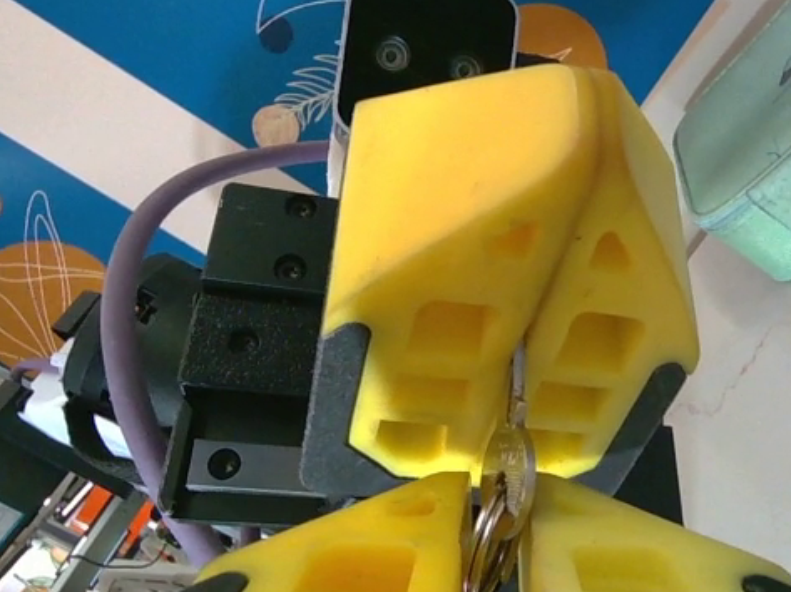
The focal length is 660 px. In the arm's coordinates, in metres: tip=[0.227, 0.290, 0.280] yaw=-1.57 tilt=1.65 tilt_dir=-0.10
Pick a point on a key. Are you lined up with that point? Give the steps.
Key: pixel (512, 469)
Going straight down, the gripper lands at: (494, 502)
Offset right in the image: about 0.012 m
Offset up in the image: about -0.010 m (measured parallel to the ground, though from here the point appears above the landing spot)
Image right, in the arm's axes = (cos(yaw), sin(yaw)) = (cos(-1.57), sin(-1.57)) = (0.001, -1.000)
Image up, in the arm's axes = (-sin(yaw), cos(yaw)) = (1.000, 0.001)
Move = offset right * image right + offset up * image up = 0.012 * (0.001, -1.000) + (-0.010) * (1.000, 0.001) = (-0.010, -0.012) m
Target = tip + move = (0.227, 0.290) + (-0.010, -0.012) = (0.217, 0.278) m
Distance to move = sqrt((-0.010)^2 + (-0.012)^2) = 0.016 m
Lined up (within 0.02 m)? 0.016 < 0.02, so yes
